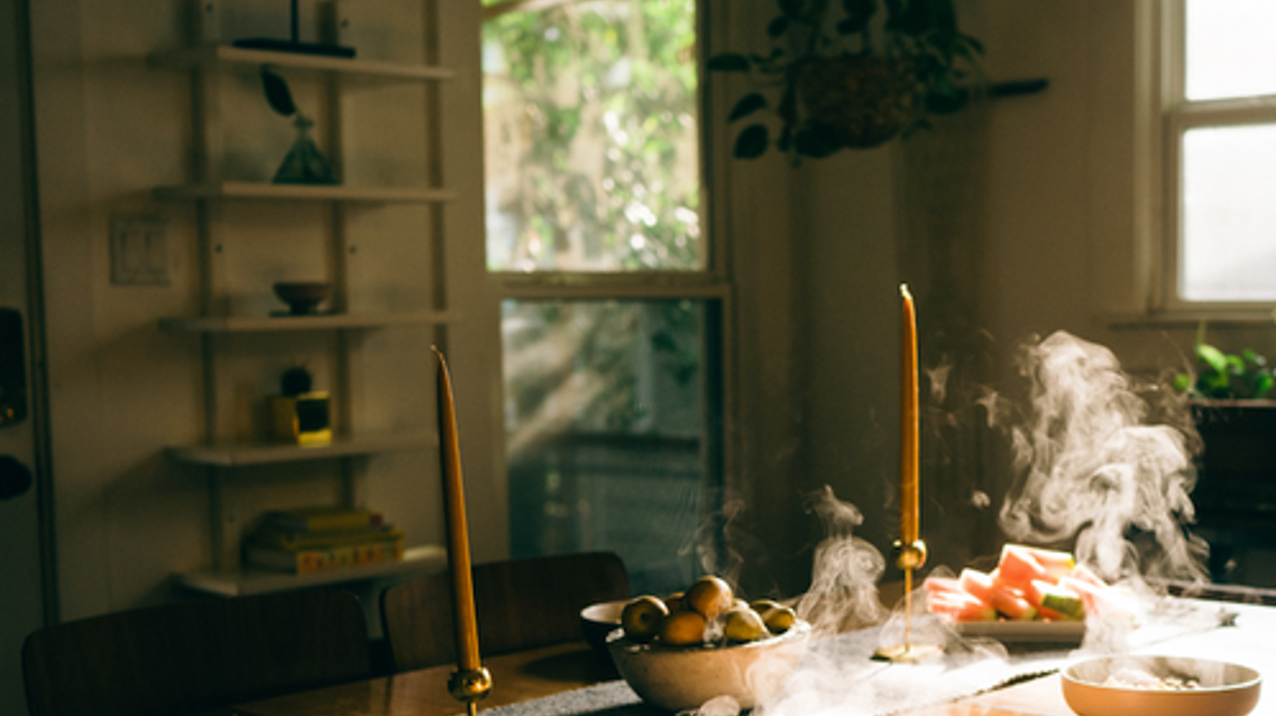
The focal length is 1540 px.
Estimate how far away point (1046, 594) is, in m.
2.240
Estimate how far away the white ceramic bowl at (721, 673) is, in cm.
174.8
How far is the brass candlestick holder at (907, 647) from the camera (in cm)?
210.6
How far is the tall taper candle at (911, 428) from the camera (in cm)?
186.5
